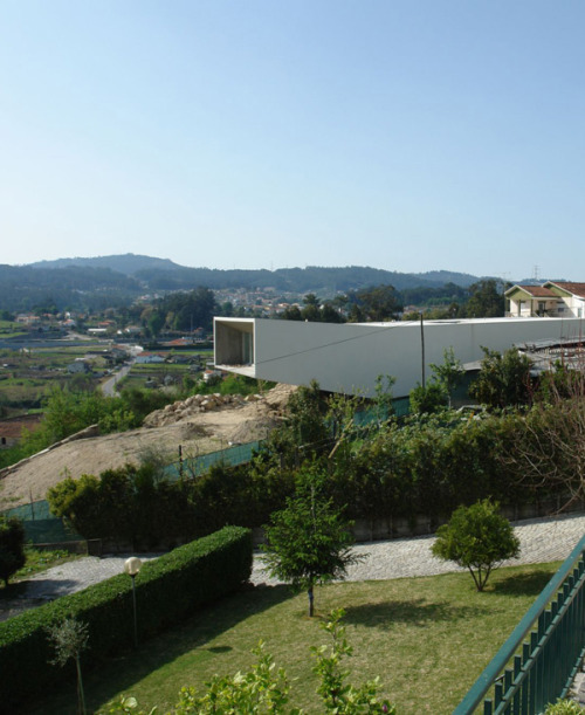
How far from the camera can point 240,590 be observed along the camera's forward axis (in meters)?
13.1

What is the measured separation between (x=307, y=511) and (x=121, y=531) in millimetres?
6734

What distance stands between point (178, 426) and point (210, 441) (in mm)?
2719

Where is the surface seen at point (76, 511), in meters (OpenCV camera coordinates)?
(-5.07, 3.63, 15.77)

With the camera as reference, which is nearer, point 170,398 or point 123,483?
point 123,483

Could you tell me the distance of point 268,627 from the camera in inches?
414

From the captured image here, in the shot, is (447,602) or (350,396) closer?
(447,602)

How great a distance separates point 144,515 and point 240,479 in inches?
94.0

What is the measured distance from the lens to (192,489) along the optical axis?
1592cm

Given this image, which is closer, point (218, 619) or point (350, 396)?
point (218, 619)

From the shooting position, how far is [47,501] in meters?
17.2

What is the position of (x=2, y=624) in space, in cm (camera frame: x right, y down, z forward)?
(-412, 379, 953)

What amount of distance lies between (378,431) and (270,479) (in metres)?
5.10

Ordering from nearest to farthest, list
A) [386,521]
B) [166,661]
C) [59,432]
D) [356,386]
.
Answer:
[166,661] → [386,521] → [356,386] → [59,432]

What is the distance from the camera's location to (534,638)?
3834 millimetres

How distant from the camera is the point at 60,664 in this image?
31.5 ft

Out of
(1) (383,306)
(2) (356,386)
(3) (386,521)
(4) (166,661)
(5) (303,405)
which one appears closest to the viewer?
(4) (166,661)

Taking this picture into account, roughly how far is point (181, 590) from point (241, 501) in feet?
13.8

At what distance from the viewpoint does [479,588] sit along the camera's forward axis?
10.8 metres

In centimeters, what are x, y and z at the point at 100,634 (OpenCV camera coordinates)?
(-294, 423, 1023)

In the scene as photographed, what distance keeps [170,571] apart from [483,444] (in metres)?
8.02

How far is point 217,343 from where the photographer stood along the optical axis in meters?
31.3

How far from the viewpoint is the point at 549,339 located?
3191 cm
